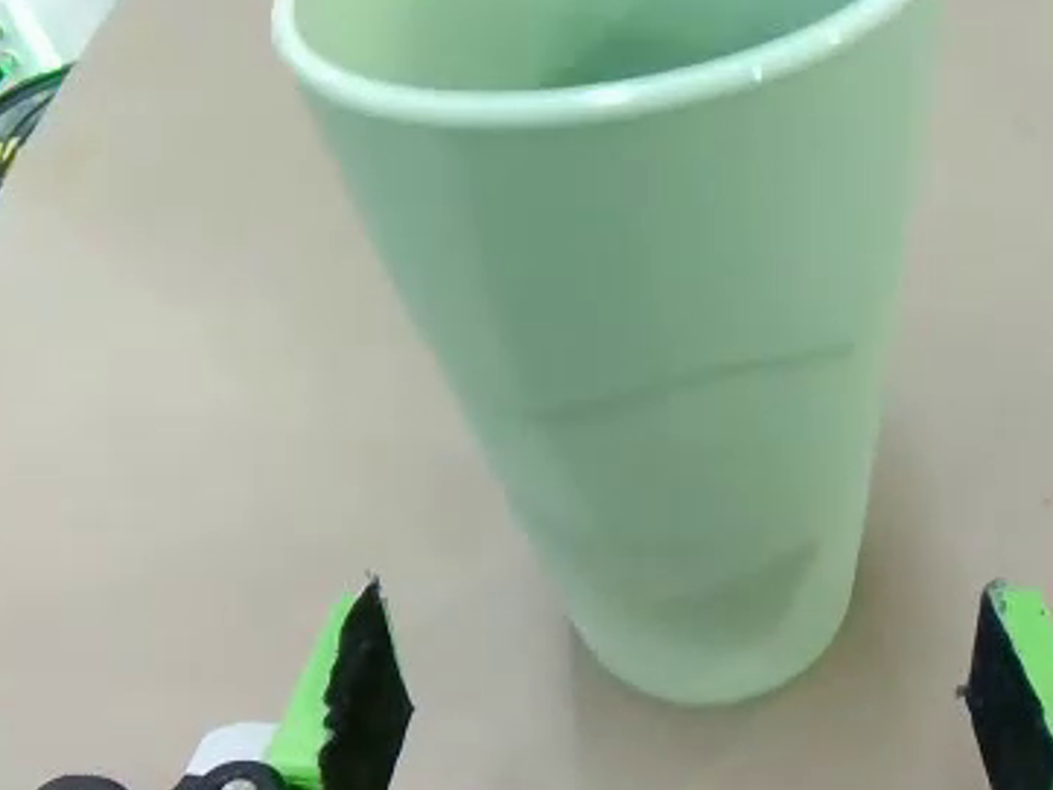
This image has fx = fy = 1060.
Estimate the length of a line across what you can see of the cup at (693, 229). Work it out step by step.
Real size ≈ 7.1 cm
Opposite edges: (435, 356), (919, 118)
Size in the image = √((919 - 435)² + (356 - 118)²) = 539 px
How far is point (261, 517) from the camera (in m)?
0.269
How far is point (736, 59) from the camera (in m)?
0.102
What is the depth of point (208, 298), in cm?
33.4
